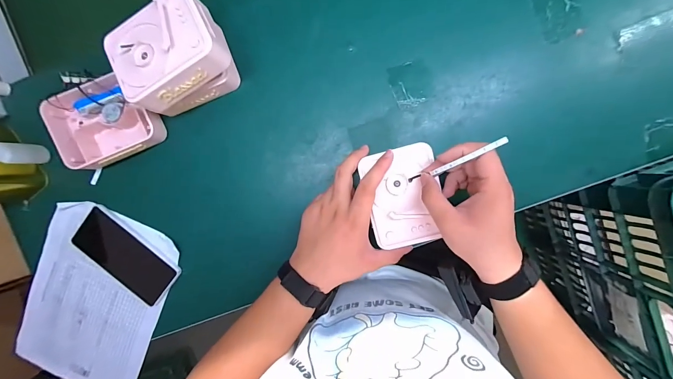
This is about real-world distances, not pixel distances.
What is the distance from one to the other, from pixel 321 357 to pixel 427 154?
270 millimetres

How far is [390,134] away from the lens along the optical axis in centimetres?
42.2

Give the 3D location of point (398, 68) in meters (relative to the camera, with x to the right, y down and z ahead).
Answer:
(0.086, -0.167, 0.418)

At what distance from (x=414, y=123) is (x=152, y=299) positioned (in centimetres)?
46.9

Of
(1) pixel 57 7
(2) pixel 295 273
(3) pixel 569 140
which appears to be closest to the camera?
(2) pixel 295 273

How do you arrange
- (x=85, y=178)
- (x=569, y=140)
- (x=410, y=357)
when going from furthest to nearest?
(x=85, y=178), (x=569, y=140), (x=410, y=357)

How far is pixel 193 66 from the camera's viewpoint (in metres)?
0.34

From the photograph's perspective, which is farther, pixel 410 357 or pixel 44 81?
pixel 44 81

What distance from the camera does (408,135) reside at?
0.42 meters

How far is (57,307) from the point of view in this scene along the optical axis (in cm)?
47.4

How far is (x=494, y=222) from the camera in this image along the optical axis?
0.31 meters

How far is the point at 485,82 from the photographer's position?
0.41 m

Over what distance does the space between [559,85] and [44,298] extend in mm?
816

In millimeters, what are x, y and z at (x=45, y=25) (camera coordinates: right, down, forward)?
(-537, -302, 559)

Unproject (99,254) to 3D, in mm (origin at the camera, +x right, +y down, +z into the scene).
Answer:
(-360, 99, 460)

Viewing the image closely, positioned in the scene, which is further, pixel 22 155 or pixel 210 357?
pixel 22 155

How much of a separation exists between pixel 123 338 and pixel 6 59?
55.8 centimetres

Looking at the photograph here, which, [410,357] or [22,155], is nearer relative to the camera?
[410,357]

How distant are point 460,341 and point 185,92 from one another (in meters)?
0.44

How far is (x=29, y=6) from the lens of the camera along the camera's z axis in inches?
21.24

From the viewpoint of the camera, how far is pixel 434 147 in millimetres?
422

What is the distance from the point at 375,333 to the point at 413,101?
0.995ft

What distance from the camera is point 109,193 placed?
0.47 metres
